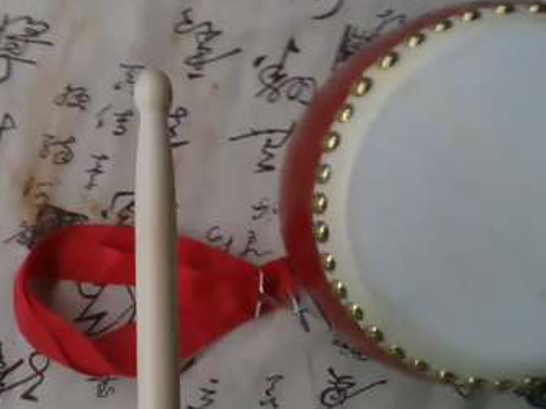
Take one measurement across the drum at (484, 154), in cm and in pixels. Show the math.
Actual size ≈ 16.3 cm
Opposite edges: (484, 4), (484, 385)
Apparent size = 385 − 4 = 381 px
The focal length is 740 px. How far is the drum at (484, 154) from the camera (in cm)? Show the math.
Distance = focal length × actual size / apparent size = 740 × 16.3 / 381 = 31.7 cm
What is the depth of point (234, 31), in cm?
42.2
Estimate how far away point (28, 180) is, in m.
0.43
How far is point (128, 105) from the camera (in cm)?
42.8
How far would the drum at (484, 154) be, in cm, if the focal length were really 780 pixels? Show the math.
Distance = focal length × actual size / apparent size = 780 × 16.3 / 381 = 33.4 cm
